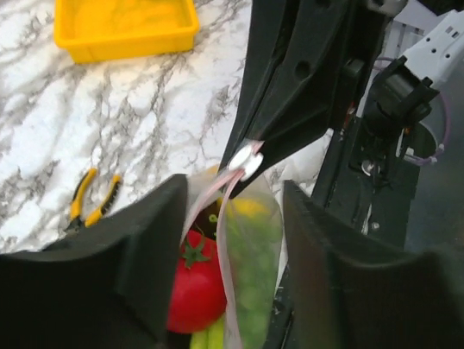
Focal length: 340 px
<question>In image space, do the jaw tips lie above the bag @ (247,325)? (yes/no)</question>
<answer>Yes</answer>
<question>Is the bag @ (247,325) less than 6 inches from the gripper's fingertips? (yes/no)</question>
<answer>No</answer>
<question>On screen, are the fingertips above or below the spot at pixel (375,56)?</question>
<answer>Below</answer>
